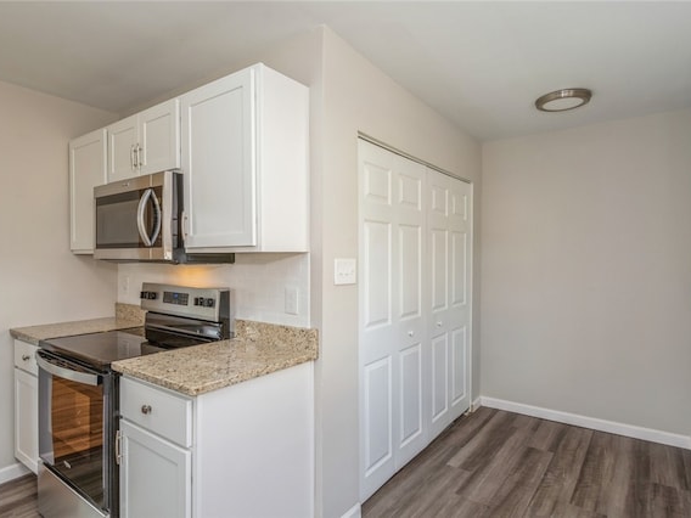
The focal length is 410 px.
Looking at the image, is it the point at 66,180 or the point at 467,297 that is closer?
the point at 66,180

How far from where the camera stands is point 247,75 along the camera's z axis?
5.49ft

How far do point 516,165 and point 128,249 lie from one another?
9.87 ft

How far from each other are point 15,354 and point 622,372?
4042 mm

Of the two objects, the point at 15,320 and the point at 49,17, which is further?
the point at 15,320

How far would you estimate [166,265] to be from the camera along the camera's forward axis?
103 inches

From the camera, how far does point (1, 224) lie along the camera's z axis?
7.78ft

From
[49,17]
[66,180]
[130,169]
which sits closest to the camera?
[49,17]

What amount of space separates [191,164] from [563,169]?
281 centimetres

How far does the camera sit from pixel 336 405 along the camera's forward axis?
6.39 ft

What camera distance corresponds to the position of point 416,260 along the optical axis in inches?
106

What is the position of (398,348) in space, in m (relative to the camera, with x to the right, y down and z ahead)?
(0.32, 0.54, 2.50)

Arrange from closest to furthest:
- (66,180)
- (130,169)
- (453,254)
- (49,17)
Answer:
1. (49,17)
2. (130,169)
3. (66,180)
4. (453,254)

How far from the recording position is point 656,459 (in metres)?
2.75

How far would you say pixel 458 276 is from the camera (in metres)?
3.28

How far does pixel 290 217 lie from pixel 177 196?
582 millimetres

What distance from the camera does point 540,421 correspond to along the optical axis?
334 centimetres

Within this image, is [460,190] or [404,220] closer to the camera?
[404,220]

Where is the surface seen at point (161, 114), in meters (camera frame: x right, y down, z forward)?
(-0.92, -0.72, 2.04)

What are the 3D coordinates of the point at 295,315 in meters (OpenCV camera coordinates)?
(-0.24, 0.26, 1.93)

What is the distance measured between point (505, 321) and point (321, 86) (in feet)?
8.63

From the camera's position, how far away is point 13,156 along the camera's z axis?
2.42 meters

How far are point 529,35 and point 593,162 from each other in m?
1.65
